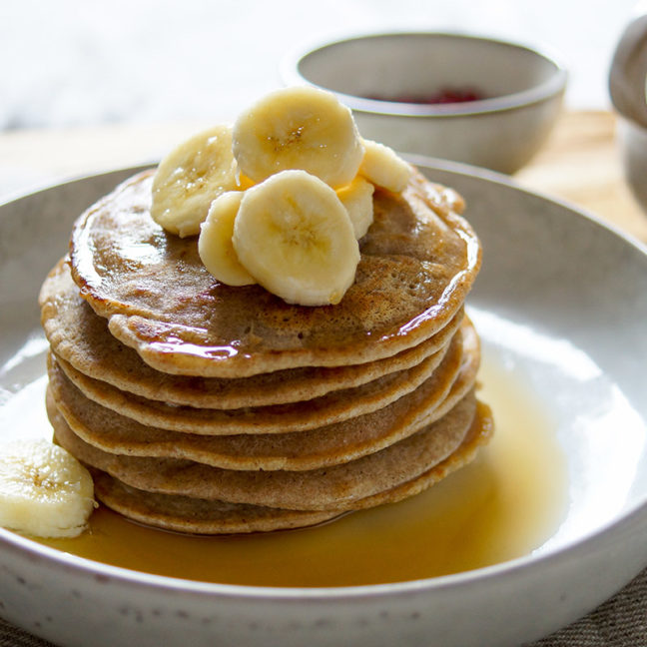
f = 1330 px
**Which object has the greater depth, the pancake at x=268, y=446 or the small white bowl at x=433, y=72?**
the small white bowl

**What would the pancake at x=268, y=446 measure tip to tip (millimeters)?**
about 96 millimeters

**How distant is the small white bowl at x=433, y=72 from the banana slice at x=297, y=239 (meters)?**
about 0.253 meters

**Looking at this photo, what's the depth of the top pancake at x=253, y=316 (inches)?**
about 12.3 inches

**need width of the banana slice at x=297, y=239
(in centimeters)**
about 3.3 centimeters

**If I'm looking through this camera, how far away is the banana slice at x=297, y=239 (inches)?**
about 12.1 inches

